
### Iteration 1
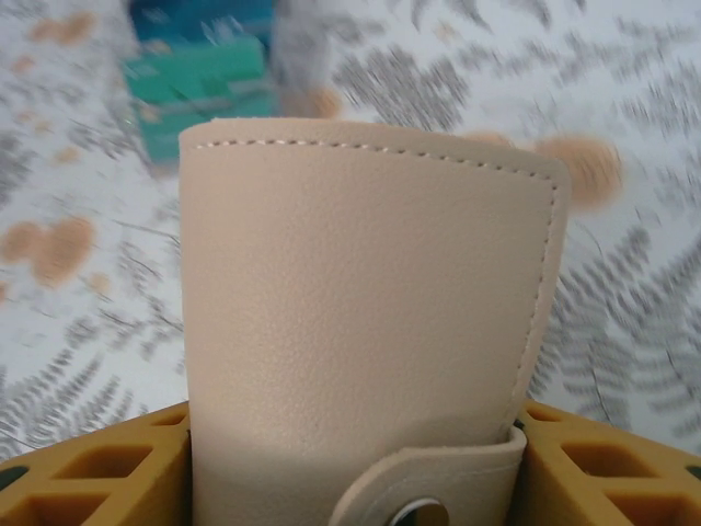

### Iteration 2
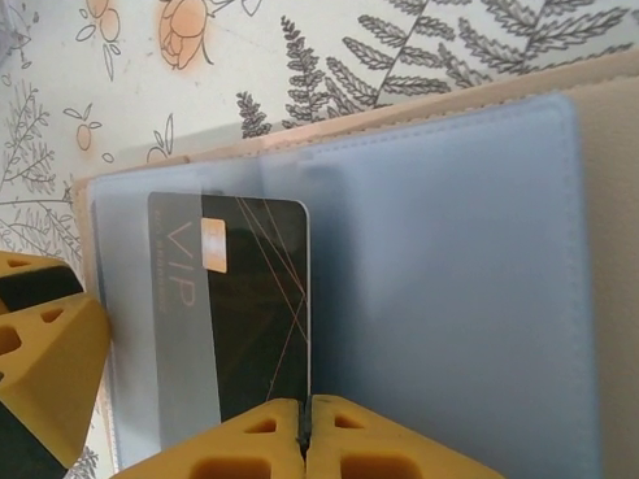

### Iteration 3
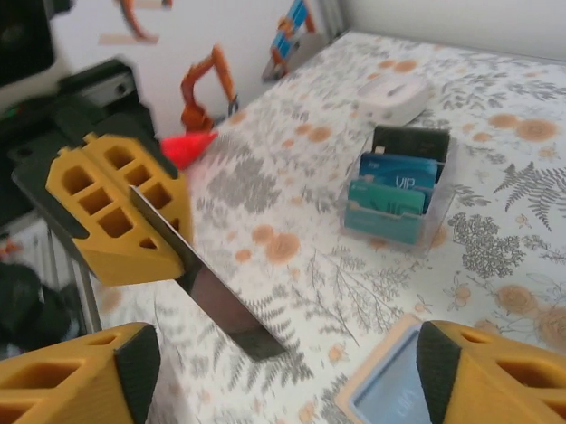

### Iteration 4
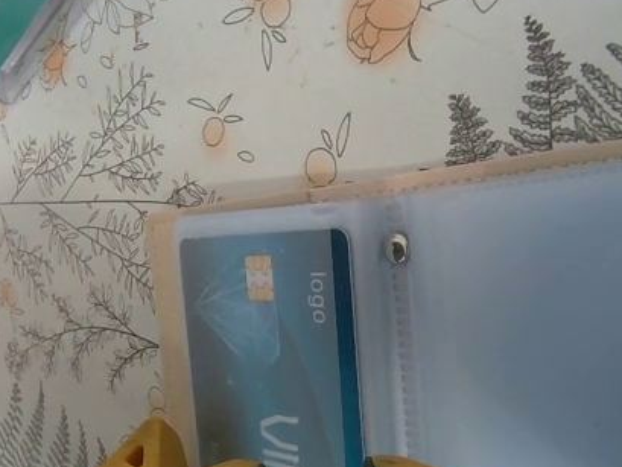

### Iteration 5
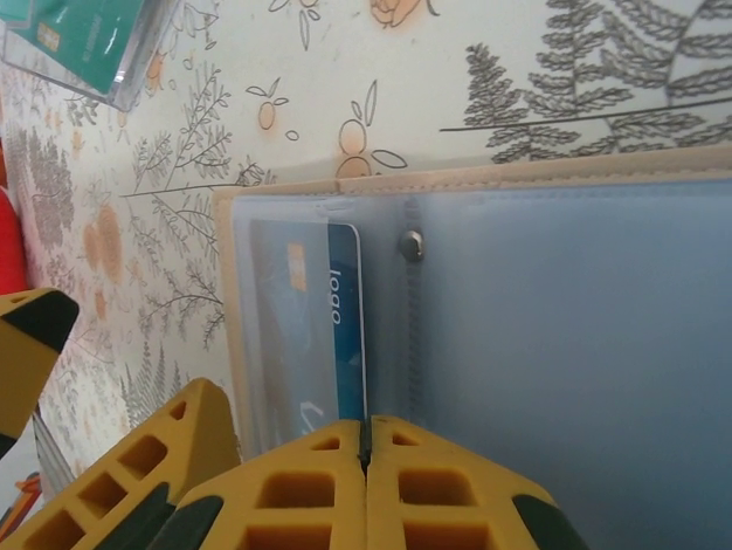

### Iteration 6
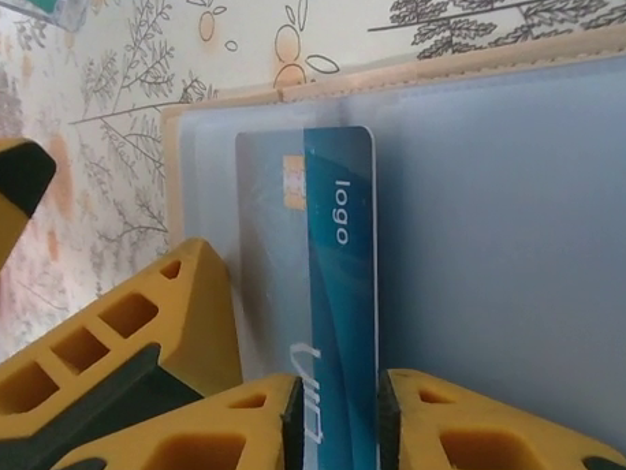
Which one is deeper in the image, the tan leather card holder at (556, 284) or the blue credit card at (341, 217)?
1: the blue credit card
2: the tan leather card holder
1
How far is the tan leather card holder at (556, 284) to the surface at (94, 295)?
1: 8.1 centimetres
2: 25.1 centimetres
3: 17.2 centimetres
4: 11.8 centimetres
2
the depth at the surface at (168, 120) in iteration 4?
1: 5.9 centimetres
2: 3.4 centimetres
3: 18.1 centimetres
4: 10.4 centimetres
3
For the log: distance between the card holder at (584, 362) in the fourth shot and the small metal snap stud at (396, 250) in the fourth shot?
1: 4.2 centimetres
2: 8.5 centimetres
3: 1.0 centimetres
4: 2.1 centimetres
1
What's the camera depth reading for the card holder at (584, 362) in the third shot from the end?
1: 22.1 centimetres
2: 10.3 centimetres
2
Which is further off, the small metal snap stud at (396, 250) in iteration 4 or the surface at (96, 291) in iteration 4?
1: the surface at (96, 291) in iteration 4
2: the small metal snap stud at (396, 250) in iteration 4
1
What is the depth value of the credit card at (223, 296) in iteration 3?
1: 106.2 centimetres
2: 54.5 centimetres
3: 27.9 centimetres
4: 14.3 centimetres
4
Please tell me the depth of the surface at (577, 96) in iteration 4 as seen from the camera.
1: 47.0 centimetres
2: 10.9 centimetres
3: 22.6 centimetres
2
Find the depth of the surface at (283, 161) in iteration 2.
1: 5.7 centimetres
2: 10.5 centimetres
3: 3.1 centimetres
2
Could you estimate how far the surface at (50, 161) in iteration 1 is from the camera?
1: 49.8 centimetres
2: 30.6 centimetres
2
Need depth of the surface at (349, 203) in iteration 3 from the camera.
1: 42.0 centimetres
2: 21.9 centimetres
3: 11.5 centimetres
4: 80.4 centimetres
1
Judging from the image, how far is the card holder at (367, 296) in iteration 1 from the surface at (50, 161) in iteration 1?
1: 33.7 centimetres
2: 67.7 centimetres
1
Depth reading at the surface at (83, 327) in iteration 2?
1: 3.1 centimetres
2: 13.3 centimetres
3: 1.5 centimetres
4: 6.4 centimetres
2
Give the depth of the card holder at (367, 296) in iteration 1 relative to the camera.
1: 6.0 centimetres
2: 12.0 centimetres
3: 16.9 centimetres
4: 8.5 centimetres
1
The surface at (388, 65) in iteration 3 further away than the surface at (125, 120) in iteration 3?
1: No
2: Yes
2
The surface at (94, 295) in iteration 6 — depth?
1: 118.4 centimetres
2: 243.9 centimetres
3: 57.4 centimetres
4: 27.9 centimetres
4
